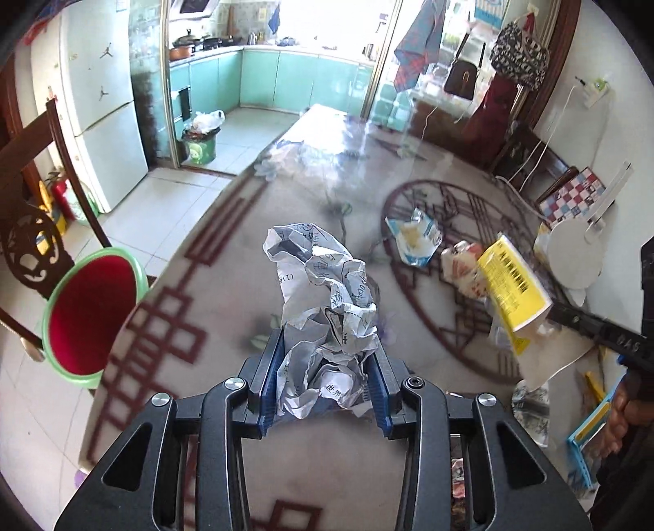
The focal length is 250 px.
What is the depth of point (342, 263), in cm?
11.1
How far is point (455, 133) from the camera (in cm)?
94.2
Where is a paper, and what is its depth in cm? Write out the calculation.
Location: (330, 310)
Endpoints: (282, 323), (376, 315)
Span in the image = sqrt((376 - 282)^2 + (323 - 315)^2) = 94 px
Real span: about 4.1 cm
Depth = focal length * real span / span in the image = 250 * 4.1 / 94 = 10.9 cm
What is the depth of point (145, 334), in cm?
20.6
